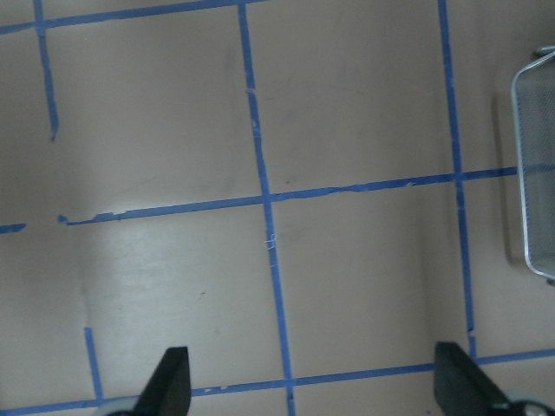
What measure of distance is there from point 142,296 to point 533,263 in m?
0.490

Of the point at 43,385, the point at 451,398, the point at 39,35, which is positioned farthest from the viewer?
the point at 43,385

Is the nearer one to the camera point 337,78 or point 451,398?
point 451,398

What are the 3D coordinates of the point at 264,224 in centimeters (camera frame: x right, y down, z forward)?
(-1.8, 2.0, 50.4)

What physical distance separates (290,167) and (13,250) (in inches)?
14.33

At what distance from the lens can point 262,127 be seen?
1.619ft

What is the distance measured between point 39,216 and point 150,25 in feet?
0.894

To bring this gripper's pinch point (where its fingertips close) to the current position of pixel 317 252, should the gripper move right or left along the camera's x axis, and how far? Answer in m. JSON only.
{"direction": "right", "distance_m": 0.037}

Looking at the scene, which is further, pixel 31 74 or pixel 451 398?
pixel 31 74

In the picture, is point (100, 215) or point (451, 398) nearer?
point (451, 398)

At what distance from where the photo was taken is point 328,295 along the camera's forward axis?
1.678 feet

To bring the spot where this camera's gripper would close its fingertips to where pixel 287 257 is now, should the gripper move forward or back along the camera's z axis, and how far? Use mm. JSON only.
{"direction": "forward", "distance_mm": 347}

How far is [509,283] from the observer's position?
0.510 m

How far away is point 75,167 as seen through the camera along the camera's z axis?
19.61 inches

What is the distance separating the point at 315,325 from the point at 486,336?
0.220m

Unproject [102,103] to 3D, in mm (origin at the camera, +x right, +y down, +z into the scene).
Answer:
(-215, -128, 491)

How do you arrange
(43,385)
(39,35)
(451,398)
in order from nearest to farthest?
(451,398)
(39,35)
(43,385)

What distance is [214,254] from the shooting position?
50.7 centimetres

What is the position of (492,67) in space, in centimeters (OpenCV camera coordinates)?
(25.9, -17.1, 48.7)

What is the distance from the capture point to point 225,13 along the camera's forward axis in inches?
18.98

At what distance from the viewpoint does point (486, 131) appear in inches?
19.45

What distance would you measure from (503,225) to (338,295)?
0.223 metres

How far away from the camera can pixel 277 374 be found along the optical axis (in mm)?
520

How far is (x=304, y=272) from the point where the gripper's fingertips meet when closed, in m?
0.350

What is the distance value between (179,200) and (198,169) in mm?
45

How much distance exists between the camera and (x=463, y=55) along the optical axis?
19.14 inches

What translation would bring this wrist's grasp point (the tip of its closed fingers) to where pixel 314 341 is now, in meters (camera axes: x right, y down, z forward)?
(0.033, 0.113, 0.356)
